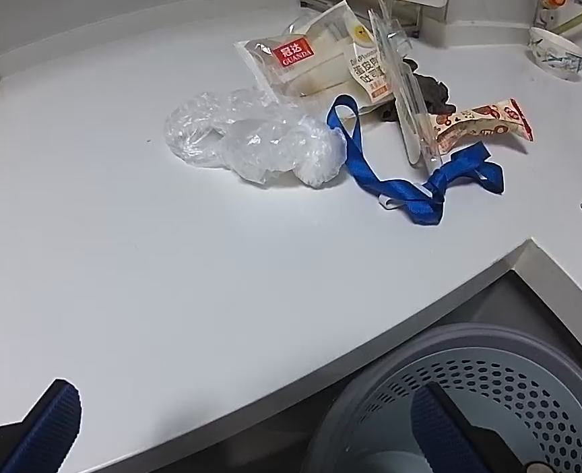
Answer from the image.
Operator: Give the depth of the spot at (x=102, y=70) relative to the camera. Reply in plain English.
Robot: The camera is 18.1 inches from the spot at (x=102, y=70).
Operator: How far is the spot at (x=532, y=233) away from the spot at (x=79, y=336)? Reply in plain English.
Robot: 12.5 inches or so.
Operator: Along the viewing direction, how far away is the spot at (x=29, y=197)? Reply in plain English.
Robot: 11.1 inches or so.
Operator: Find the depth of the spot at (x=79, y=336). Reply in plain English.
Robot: Estimated at 7.9 inches.
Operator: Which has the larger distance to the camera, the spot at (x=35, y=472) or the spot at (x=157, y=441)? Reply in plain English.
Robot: The spot at (x=157, y=441) lies farther out.
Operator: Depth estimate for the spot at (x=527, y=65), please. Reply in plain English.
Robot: 22.8 inches from the camera.
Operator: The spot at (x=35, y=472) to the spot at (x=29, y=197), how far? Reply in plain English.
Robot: Looks like 10.8 inches.
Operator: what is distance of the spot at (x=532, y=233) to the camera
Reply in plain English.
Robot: It's roughly 11.0 inches from the lens.
